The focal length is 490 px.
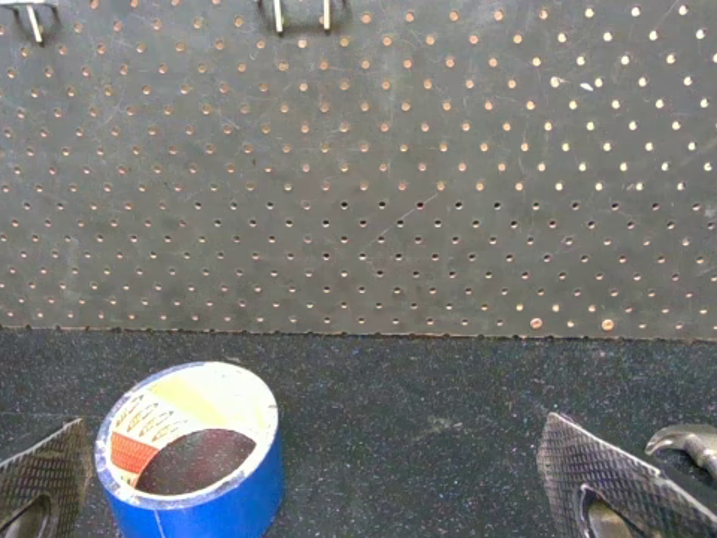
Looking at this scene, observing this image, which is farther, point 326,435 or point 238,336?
point 238,336

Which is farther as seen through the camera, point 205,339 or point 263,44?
point 205,339

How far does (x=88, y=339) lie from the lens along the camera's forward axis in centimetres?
36.7

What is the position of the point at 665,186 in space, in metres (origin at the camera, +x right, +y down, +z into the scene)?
(0.194, -0.053, 0.328)

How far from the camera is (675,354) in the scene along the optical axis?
1.194 ft

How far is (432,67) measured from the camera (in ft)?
0.973

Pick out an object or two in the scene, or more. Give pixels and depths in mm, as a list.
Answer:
- hammer (716,447): 277 mm
- tape roll (191,447): 282 mm

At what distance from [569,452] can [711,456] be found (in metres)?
0.244

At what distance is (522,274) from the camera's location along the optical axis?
354mm

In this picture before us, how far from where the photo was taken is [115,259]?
0.353 m

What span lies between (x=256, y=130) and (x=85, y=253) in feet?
0.539

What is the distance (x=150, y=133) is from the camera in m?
0.314

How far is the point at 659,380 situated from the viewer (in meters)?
0.341

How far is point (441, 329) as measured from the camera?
374 millimetres

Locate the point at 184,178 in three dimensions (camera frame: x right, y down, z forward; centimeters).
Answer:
(-12.0, -6.2, 32.6)

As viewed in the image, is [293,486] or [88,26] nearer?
[293,486]

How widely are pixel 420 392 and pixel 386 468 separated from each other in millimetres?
66

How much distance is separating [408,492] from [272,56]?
0.262 m
